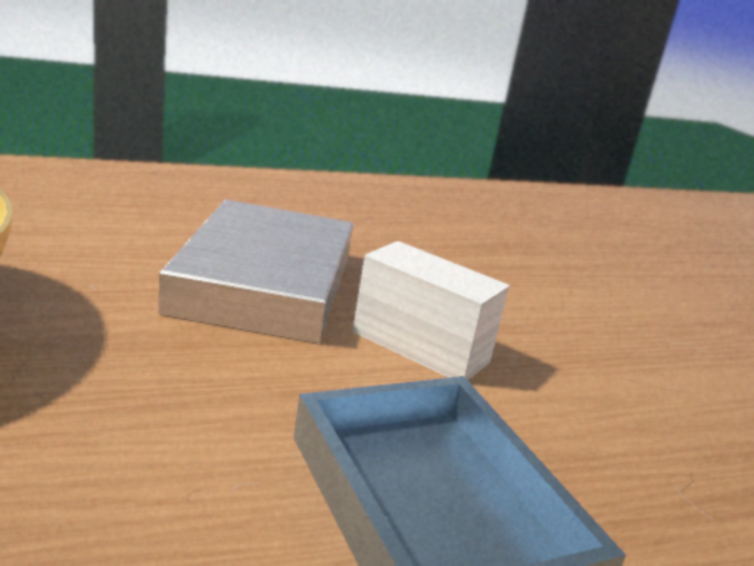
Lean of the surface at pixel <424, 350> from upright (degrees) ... 0
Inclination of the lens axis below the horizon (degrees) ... 25
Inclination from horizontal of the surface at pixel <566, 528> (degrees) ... 90
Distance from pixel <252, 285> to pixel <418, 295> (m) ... 0.063
